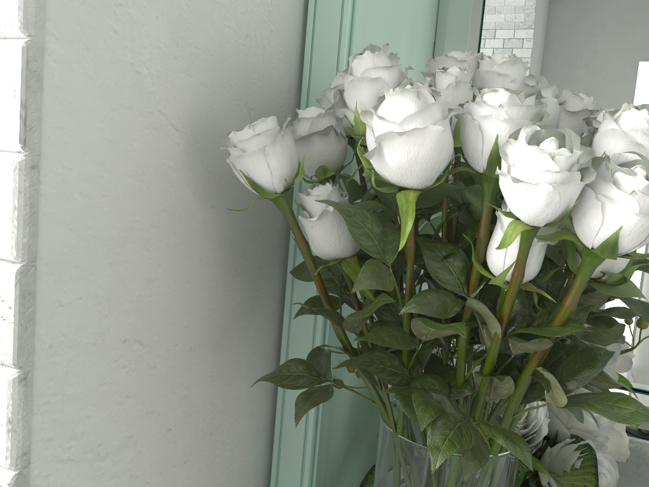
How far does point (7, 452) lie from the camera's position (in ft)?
1.15

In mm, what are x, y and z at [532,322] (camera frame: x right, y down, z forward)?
(159, 78, 428)

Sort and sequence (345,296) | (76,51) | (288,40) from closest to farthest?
(76,51) < (345,296) < (288,40)

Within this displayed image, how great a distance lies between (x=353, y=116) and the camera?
429 mm

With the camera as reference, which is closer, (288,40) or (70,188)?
(70,188)

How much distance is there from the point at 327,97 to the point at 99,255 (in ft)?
0.93

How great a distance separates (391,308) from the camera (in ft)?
1.61

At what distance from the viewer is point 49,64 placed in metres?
0.34

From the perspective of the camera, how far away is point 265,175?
422 mm

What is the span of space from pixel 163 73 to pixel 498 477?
17.1 inches

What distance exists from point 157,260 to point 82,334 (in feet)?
0.28

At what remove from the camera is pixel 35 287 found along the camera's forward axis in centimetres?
35

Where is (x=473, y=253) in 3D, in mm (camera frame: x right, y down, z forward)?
(108, 25, 408)

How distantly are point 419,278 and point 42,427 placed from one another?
0.41m

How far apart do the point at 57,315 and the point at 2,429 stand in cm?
7

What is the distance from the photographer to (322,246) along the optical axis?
1.47ft

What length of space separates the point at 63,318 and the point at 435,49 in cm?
82

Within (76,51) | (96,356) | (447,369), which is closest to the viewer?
(76,51)

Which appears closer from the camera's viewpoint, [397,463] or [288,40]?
[397,463]

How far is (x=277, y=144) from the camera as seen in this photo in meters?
0.42

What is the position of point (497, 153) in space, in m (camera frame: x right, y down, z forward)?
(0.11, -0.04, 0.37)

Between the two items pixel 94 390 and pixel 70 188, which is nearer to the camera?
pixel 70 188

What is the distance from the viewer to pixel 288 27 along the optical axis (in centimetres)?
62
